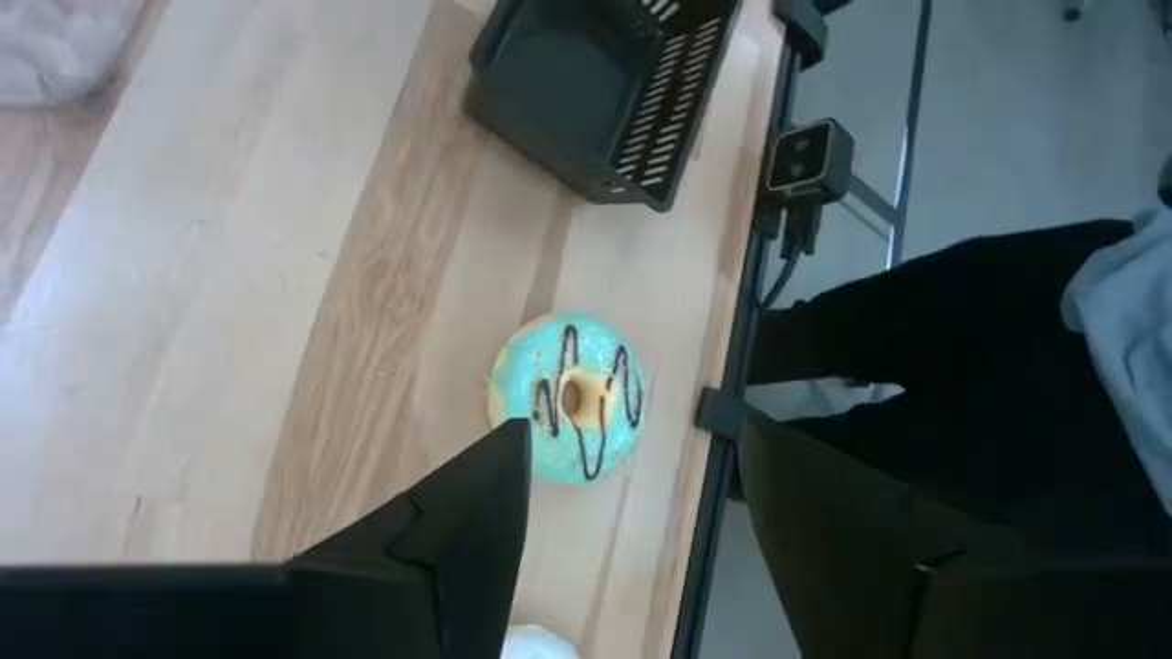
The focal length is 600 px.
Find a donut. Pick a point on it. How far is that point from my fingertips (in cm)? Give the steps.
Where the fingertips would meet: at (645, 439), depth ≈ 11.0 cm
Donut: at (568, 383), depth ≈ 29.0 cm
Forward = object depth − fingertip depth = 29.0 − 11.0 = 18.0 cm
Right of the fingertips ≈ -2.1 cm
Down from the fingertips ≈ 0.4 cm
Total distance = √(forward² + right² + down²) = √(18.0² + (-2.1)² + 0.4²) = 18.1 cm
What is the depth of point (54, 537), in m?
0.197
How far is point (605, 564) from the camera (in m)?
0.319
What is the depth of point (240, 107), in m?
0.238
